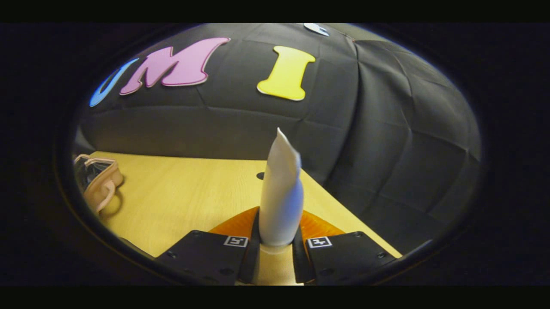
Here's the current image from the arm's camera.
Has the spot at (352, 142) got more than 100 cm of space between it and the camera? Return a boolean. false
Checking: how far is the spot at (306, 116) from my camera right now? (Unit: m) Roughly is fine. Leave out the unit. 0.48
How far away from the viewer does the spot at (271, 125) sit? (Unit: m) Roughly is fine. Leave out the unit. 0.46
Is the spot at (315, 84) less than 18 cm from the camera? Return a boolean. false
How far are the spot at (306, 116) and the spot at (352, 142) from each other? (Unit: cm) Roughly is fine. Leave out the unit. 32
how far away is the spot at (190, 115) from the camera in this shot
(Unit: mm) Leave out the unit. 334
